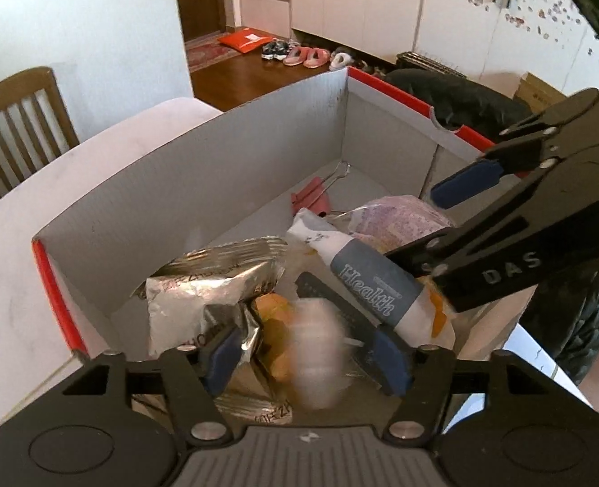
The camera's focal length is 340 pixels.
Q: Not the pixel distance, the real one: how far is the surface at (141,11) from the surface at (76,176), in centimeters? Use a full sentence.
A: The Euclidean distance from the surface at (141,11) to the surface at (76,176) measures 67.6 cm.
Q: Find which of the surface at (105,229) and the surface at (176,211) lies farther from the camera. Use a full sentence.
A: When the surface at (105,229) and the surface at (176,211) are compared by camera distance, the farther is the surface at (176,211).
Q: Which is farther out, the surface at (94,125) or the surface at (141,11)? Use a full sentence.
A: Comparing the surface at (94,125) with the surface at (141,11), the object at greater depth is the surface at (94,125).
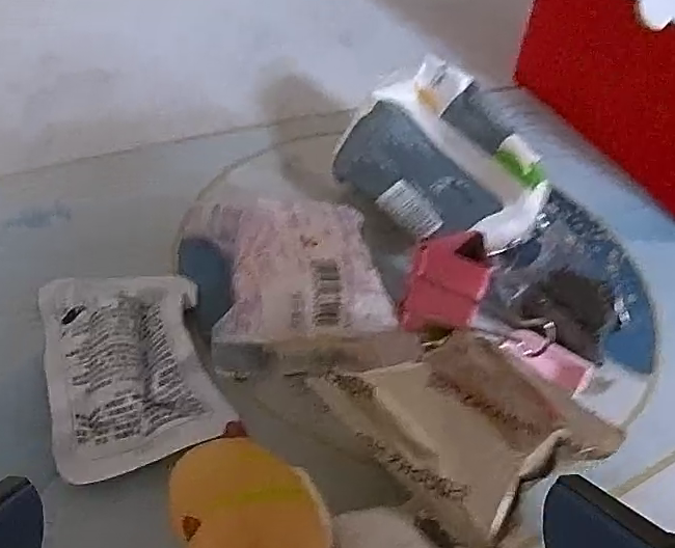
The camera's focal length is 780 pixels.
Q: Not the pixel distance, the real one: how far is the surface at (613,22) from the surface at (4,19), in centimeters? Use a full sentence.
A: The Euclidean distance from the surface at (613,22) to the surface at (4,19) measures 44.4 cm.
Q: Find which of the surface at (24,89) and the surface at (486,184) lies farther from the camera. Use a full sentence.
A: When the surface at (24,89) and the surface at (486,184) are compared by camera distance, the farther is the surface at (24,89).
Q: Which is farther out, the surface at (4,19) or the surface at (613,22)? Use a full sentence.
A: Comparing the surface at (4,19) with the surface at (613,22), the object at greater depth is the surface at (4,19).
